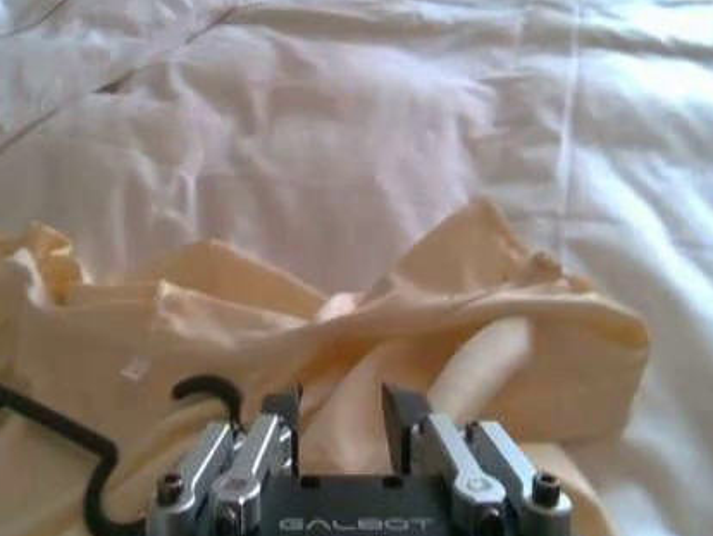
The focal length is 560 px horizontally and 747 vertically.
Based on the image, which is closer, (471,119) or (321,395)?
(321,395)

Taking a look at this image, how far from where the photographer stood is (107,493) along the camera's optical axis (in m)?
0.32

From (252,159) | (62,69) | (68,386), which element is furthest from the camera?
(62,69)

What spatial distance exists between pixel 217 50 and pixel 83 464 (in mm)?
603

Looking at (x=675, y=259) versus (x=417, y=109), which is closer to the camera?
(x=675, y=259)

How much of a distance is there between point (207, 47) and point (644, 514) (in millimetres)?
743

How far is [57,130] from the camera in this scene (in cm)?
64.7

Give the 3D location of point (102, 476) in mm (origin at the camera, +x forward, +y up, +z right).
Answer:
(323, -92, -151)

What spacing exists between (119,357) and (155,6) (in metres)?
0.68

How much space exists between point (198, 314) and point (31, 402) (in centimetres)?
11.9

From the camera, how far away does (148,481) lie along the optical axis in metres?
0.31

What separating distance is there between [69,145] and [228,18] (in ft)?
1.46

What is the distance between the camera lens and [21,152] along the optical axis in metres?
0.62

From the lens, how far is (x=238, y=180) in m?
0.58

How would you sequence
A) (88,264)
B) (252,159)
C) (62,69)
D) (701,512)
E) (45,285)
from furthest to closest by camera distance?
(62,69) → (252,159) → (88,264) → (45,285) → (701,512)

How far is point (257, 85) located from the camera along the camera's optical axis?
2.445ft

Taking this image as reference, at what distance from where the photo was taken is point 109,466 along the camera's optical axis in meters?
0.33

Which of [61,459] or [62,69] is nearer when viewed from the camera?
[61,459]

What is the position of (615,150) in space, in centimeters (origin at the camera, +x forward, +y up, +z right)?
(57.4, 8.8, 25.6)

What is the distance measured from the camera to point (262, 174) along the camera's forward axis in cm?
58.2

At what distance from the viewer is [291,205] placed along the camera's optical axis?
1.772 feet

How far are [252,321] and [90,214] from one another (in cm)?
26.0

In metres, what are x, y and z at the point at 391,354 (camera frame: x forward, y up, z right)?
(0.342, -0.038, 0.020)
